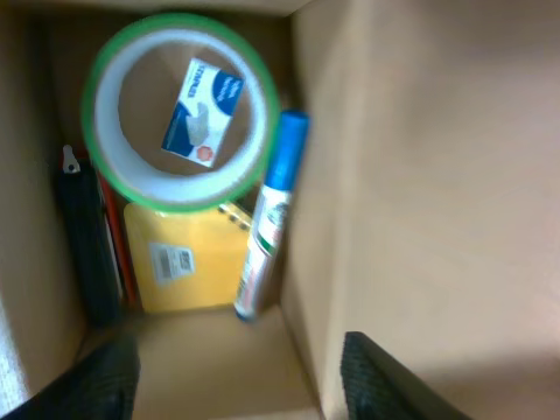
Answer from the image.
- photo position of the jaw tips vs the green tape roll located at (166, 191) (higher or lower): lower
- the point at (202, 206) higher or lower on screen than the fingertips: higher
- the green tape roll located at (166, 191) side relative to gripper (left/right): left
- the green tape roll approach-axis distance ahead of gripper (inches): 4.3
